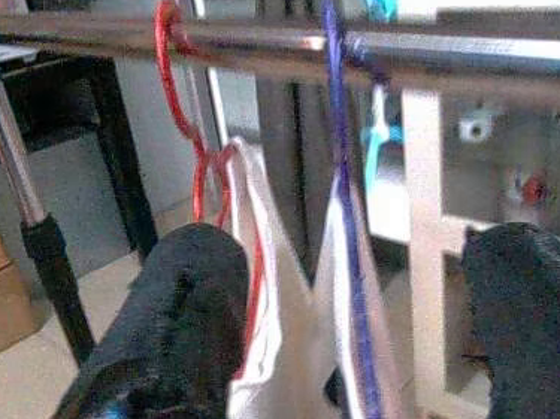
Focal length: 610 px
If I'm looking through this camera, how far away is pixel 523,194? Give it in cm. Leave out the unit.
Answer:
95.1
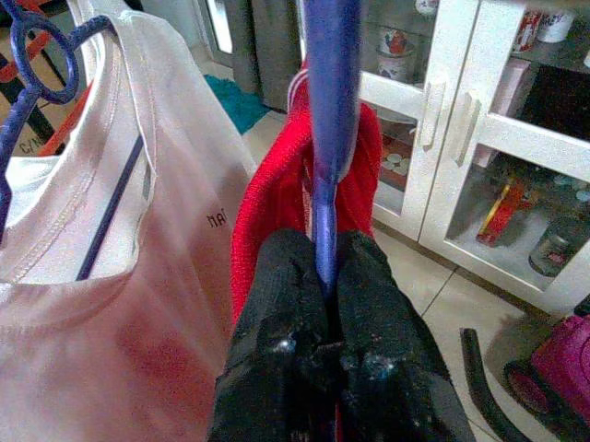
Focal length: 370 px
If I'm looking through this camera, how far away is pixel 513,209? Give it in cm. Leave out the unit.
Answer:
82.6
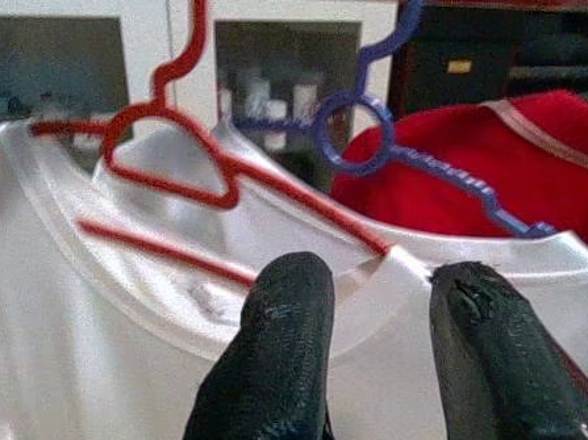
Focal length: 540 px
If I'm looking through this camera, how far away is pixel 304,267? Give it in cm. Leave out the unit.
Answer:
8.9
